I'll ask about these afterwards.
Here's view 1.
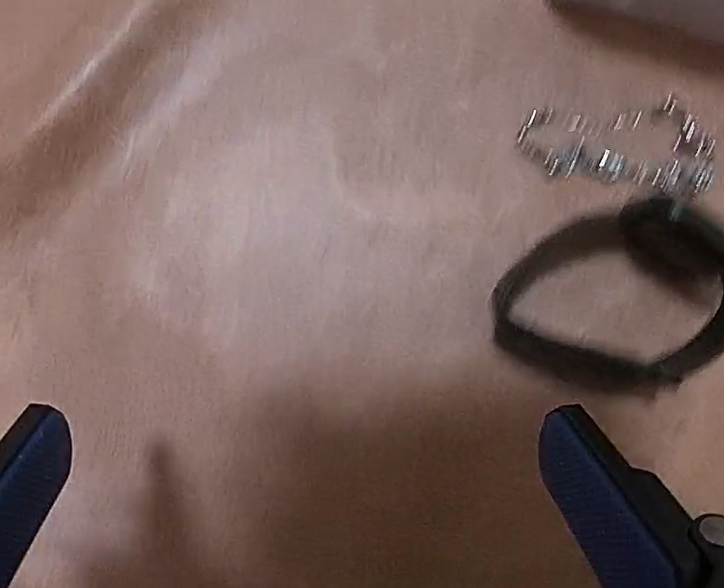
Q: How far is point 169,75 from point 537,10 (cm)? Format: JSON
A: {"result_cm": 12.1}
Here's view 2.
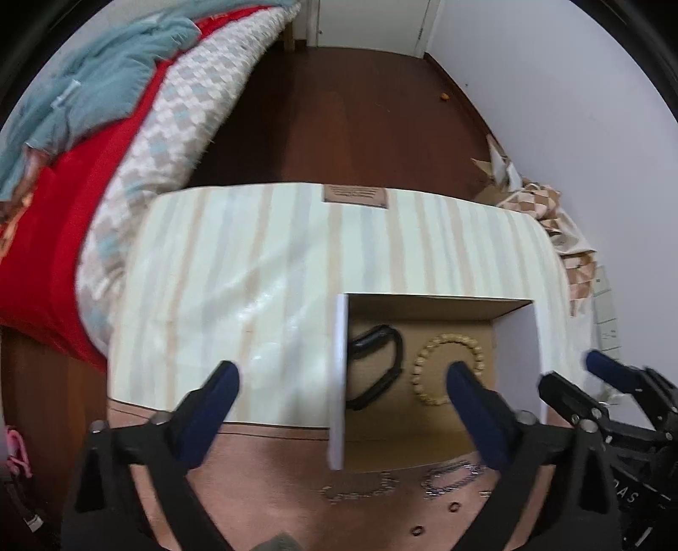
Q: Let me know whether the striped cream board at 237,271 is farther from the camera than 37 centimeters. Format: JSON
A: {"result": false}
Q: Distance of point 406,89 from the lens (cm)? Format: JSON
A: {"result_cm": 116.5}
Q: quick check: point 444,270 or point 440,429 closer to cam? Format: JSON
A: {"result": "point 440,429"}
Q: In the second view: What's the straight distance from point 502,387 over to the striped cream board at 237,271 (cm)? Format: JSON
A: {"result_cm": 29.1}
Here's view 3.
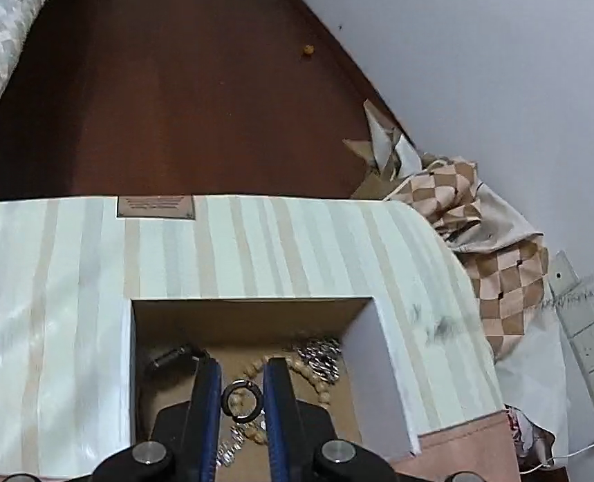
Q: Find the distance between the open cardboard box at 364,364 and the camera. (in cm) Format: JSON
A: {"result_cm": 31.2}
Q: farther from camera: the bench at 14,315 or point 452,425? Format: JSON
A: {"result": "point 452,425"}
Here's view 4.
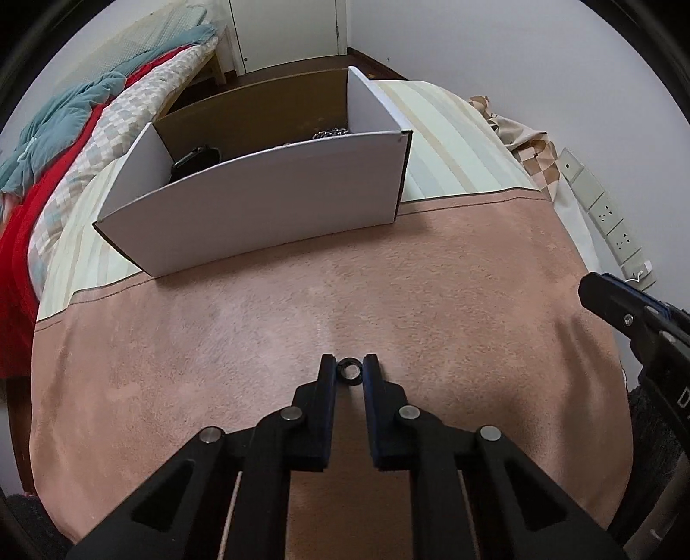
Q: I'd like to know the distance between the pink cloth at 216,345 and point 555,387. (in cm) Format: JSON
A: {"result_cm": 20.6}
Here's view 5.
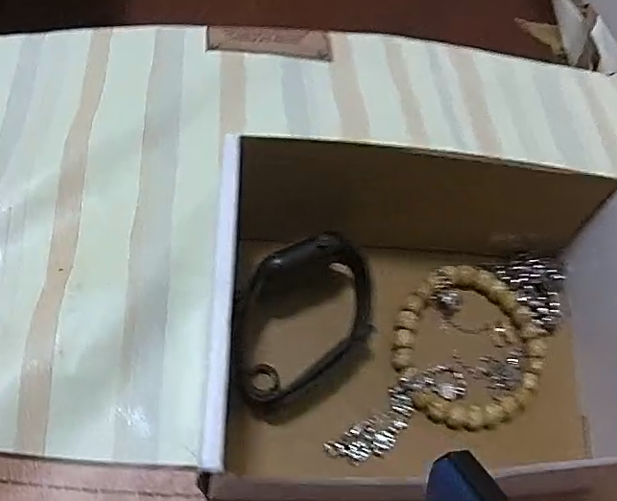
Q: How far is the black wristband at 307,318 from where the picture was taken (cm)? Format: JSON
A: {"result_cm": 25.2}
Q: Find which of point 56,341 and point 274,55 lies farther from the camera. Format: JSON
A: {"result": "point 274,55"}
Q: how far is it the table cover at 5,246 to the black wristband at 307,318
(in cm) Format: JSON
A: {"result_cm": 14.2}
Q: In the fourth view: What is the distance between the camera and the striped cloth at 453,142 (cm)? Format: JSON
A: {"result_cm": 21.1}
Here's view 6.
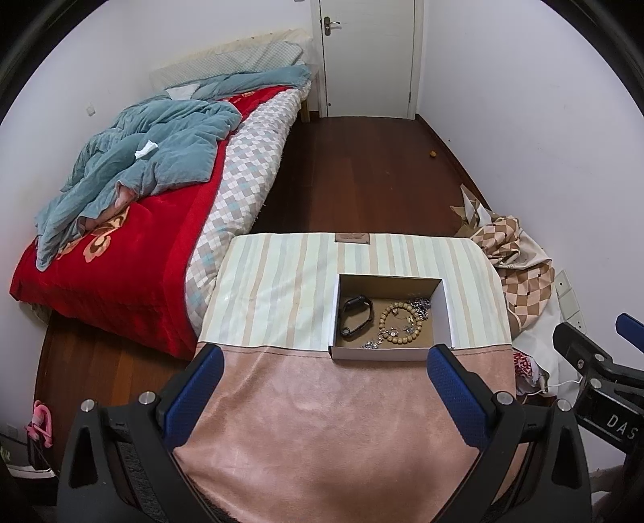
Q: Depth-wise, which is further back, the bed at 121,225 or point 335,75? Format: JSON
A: {"result": "point 335,75"}
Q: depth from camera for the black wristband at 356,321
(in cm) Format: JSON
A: {"result_cm": 41.3}
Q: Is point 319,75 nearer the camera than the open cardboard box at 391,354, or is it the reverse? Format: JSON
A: {"result": "open cardboard box at 391,354"}
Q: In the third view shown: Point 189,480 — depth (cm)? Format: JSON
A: {"result_cm": 7.1}
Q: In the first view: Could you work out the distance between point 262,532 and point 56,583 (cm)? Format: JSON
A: {"result_cm": 7.2}
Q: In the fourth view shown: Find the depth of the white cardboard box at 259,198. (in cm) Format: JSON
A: {"result_cm": 12.3}
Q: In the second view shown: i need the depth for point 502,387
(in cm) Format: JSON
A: {"result_cm": 21.2}
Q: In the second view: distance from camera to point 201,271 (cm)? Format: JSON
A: {"result_cm": 23.9}
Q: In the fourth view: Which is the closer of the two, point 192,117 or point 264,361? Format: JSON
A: {"result": "point 264,361"}
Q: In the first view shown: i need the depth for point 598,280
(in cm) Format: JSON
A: {"result_cm": 15.8}
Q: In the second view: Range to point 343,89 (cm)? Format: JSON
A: {"result_cm": 109.2}
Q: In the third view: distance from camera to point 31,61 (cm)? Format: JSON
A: {"result_cm": 119.2}
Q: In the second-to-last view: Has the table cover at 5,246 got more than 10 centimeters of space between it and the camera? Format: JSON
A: {"result": true}
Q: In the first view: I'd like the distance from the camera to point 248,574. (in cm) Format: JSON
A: {"result_cm": 15.0}
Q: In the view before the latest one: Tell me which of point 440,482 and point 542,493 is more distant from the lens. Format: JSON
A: {"result": "point 542,493"}
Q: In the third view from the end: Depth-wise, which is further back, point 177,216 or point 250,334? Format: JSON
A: {"result": "point 250,334"}
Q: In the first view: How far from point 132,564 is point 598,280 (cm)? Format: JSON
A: {"result_cm": 16.1}
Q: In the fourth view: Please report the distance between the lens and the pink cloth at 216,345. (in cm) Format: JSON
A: {"result_cm": 13.6}
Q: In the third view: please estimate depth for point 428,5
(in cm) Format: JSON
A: {"result_cm": 111.1}
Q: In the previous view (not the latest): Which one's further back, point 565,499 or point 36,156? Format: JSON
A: {"result": "point 36,156"}
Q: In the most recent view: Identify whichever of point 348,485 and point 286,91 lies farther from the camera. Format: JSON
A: {"result": "point 286,91"}
